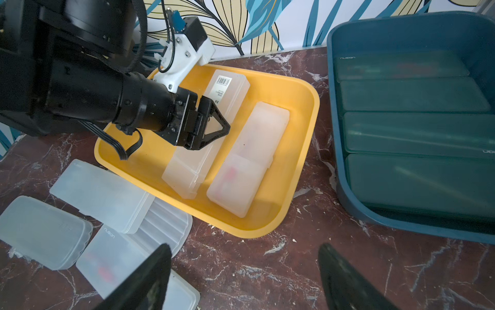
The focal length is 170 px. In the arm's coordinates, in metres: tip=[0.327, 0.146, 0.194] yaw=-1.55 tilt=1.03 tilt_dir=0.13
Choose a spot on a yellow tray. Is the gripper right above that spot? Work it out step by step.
Yellow tray: pixel (289, 93)
Spot straight below the gripper: (266, 263)
Gap right in the picture ≈ 0.059 m
Gap up in the picture ≈ 0.238 m
Picture right, in the arm's axes = (cos(yaw), sin(yaw)) = (cos(-1.55), sin(-1.55)) = (0.021, -1.000)
Picture up, in the arm's axes = (-sin(yaw), cos(yaw)) = (1.000, 0.021)
Move = gap right · picture right + gap up · picture up = 0.059 · (0.021, -1.000) + 0.238 · (1.000, 0.021) = (0.239, -0.054) m
Target = tip + move = (0.327, 0.146) + (0.239, -0.054) = (0.566, 0.092) m
Length of the move = √(0.239² + (-0.054)²) = 0.245 m
Lined up (within 0.02 m)? 0.245 ≥ 0.02, so no
